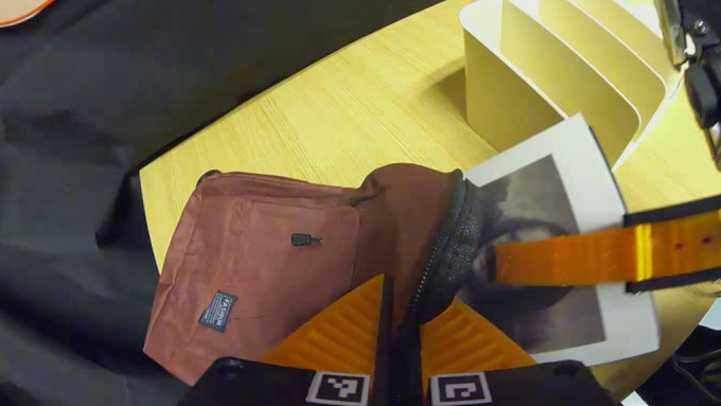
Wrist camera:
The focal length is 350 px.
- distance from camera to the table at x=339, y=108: 540mm
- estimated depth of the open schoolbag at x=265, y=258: 356mm
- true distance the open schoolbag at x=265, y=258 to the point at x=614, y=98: 426mm
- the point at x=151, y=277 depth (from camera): 519mm
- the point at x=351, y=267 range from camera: 346mm
